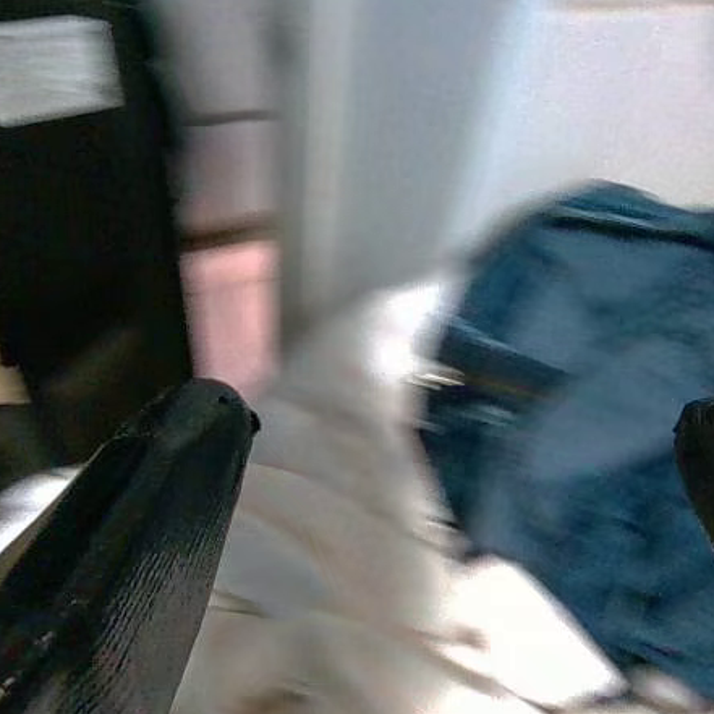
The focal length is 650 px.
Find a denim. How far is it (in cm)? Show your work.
Position in the image: (624, 306)
Edges: (602, 647), (632, 190)
Size in pixels = √((632 - 602)² + (647 - 190)²) = 458 px
Physical size ≈ 19.2 cm
Depth = focal length × physical size / size in pixels = 650 × 19.2 / 458 = 27.2 cm
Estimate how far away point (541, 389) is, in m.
0.279
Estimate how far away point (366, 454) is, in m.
0.233
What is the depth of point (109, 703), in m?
0.061
